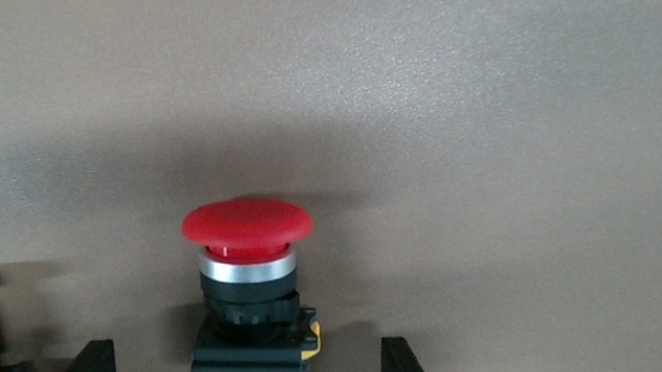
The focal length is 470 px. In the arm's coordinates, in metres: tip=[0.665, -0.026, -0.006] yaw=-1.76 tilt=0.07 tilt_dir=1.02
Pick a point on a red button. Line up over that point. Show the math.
Red button: pixel (253, 230)
Spot straight below the gripper: (248, 348)
Offset right in the picture ≈ 0.004 m
Offset up in the picture ≈ 0.046 m
Picture right, in the arm's axes = (cos(yaw), sin(yaw)) = (cos(-1.76), sin(-1.76)) = (-0.188, -0.982)
Picture up, in the arm's axes = (-sin(yaw), cos(yaw)) = (0.982, -0.188)
Move = offset right * picture right + offset up * picture up = 0.004 * (-0.188, -0.982) + 0.046 * (0.982, -0.188) = (0.044, -0.013) m
Goal = tip + move = (0.665, -0.026) + (0.044, -0.013) = (0.709, -0.039) m
Distance to move = sqrt(0.044^2 + (-0.013)^2) = 0.046 m
Already lined up (within 0.02 m)? 0.046 >= 0.02, so no
